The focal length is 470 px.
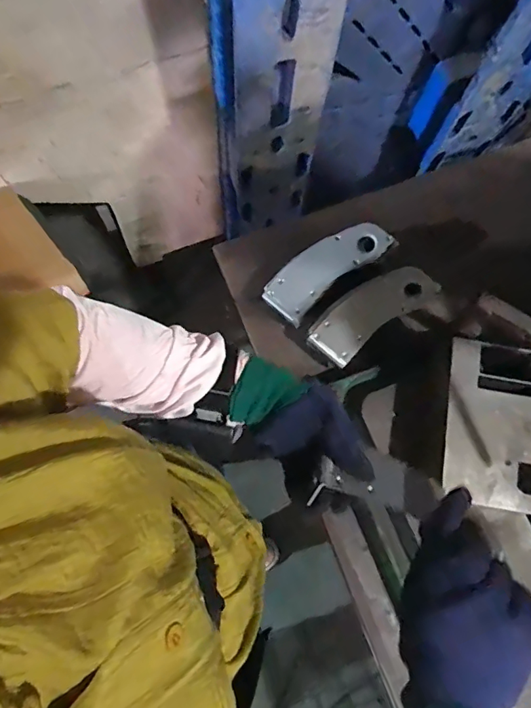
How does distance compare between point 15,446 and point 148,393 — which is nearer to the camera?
point 15,446

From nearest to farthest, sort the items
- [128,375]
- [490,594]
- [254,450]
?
[490,594]
[128,375]
[254,450]

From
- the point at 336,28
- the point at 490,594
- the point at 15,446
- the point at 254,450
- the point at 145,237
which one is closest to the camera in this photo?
the point at 15,446

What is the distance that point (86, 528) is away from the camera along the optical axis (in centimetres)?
23.3

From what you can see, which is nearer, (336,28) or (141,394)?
(141,394)

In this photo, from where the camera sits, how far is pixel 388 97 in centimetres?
94.1

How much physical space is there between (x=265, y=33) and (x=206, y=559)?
601 millimetres

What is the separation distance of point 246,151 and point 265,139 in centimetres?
4.7

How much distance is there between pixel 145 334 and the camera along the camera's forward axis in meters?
0.393

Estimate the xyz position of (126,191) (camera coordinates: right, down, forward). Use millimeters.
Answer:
(-298, -348, 1005)

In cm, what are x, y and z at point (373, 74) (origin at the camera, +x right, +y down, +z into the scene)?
(20.2, -52.2, 87.5)

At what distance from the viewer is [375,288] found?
0.633 metres

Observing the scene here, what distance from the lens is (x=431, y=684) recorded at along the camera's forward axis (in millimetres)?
339

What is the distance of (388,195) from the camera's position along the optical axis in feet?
2.472

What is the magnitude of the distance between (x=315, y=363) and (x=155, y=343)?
328 mm

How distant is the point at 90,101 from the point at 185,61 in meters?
0.174

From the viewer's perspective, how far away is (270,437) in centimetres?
45.2

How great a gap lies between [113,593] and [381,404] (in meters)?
0.441

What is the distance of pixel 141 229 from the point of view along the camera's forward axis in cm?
117.7

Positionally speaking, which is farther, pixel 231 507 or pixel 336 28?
pixel 336 28

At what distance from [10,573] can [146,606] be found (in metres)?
0.073

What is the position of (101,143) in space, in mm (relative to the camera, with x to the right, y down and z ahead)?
(-310, -398, 886)

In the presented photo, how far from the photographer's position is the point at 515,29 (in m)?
0.694
